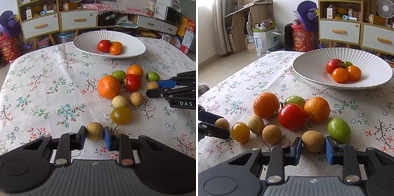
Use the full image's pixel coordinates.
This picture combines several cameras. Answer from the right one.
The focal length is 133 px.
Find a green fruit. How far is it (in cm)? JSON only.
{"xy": [339, 130], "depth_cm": 15.2}
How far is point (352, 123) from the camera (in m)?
0.184
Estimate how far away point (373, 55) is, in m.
0.284
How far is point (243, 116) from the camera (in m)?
0.206
